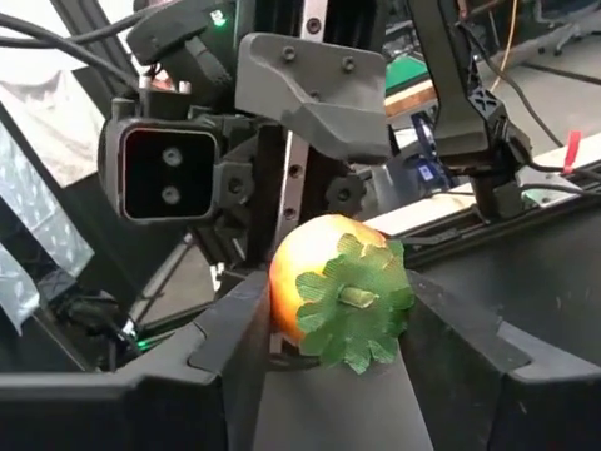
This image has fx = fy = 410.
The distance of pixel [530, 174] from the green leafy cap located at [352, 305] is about 0.56m.
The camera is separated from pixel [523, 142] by 0.47m.
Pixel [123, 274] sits 3.14m from the camera.
